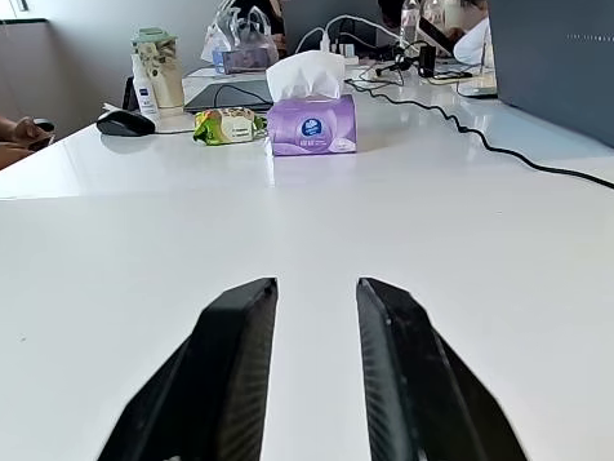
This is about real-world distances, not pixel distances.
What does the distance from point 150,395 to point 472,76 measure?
1054mm

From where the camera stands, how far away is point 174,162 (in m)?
0.632

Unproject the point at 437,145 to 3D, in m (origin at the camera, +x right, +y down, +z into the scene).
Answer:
(0.189, -0.122, 0.569)

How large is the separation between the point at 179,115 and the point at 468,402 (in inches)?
36.25

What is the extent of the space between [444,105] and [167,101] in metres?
0.565

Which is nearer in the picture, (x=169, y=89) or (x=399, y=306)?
(x=399, y=306)

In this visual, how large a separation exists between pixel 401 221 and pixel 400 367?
12.79 inches

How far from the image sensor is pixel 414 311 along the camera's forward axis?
0.074 m

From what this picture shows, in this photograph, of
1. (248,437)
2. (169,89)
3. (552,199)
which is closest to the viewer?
(248,437)

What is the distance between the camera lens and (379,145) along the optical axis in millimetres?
607

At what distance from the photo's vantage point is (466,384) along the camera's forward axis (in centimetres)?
5.9

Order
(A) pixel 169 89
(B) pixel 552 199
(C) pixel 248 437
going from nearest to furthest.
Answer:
(C) pixel 248 437 < (B) pixel 552 199 < (A) pixel 169 89

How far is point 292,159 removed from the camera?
58.2 centimetres

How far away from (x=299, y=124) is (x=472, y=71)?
0.668m

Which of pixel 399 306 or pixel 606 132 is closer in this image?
pixel 399 306

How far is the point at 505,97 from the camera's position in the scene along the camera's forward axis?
0.723m

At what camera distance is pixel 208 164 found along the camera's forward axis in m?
0.610

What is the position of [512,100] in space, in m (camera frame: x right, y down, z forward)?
(0.364, -0.228, 0.698)

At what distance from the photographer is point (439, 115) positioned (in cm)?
71.6

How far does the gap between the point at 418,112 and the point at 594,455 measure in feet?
2.224

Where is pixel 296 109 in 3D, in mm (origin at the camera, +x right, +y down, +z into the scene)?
(-14, -166, 562)

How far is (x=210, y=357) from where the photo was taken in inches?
2.53
